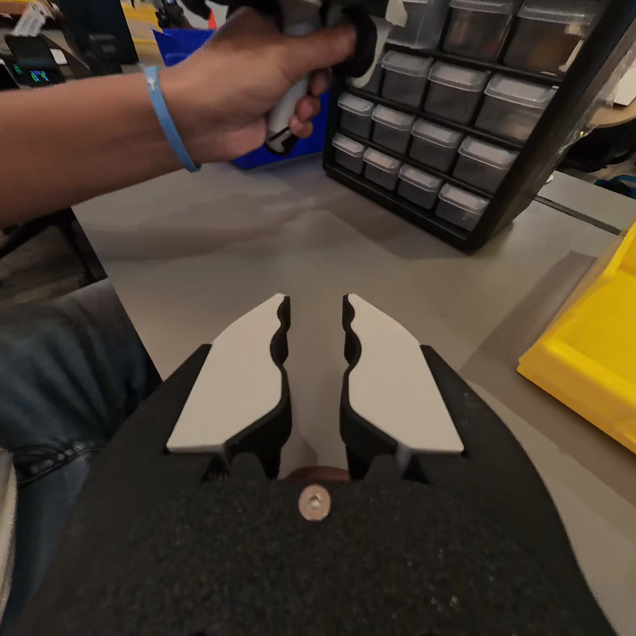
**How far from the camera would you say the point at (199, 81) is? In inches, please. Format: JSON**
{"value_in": 7.1}

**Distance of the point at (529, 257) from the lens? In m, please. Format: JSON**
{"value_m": 0.331}

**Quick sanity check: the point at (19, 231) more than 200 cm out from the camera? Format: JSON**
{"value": false}

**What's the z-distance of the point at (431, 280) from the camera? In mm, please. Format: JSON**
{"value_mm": 287}

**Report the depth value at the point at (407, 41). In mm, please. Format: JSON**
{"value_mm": 272}

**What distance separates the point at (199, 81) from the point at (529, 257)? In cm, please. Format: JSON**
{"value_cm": 38.3}

